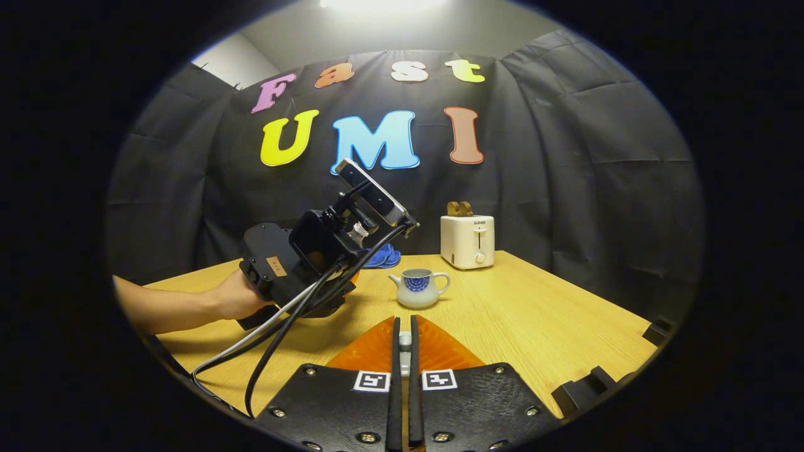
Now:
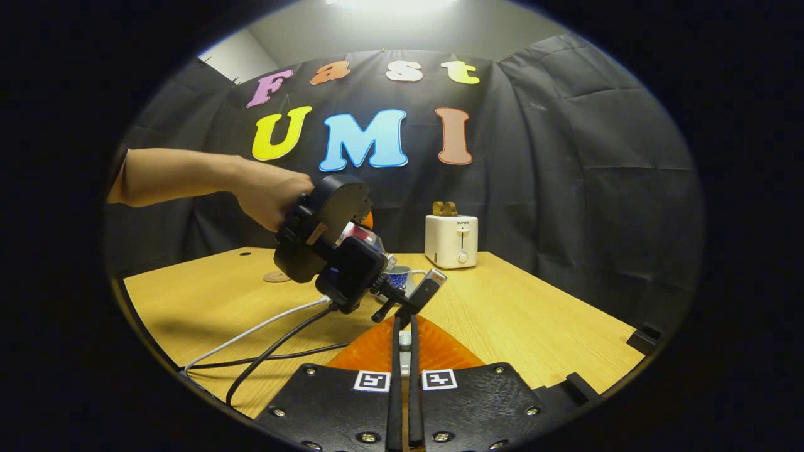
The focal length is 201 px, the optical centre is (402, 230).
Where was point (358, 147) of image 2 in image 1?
[369, 149]
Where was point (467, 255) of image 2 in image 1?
[484, 255]
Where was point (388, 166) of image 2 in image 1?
[400, 168]
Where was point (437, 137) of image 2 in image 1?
[447, 137]
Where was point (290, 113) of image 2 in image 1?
[297, 117]
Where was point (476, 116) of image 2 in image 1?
[484, 114]
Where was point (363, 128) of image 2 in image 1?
[372, 130]
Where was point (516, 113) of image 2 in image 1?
[523, 110]
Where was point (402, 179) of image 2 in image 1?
[415, 180]
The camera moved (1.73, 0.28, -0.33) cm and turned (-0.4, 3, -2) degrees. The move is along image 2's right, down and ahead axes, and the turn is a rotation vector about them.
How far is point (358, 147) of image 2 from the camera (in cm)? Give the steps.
Same point in image 1: (369, 149)
Lens distortion: too large to triangulate
Depth ≈ 71.3 cm
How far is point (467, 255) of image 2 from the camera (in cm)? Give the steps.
Same point in image 1: (484, 255)
Lens distortion: small
With the camera's turn undone = (484, 255) rotated by (0.4, -3, 2) degrees = (471, 256)
Disparity in x = 471 - 467 = 4 px, too small to triangulate
Depth ≈ 53.6 cm
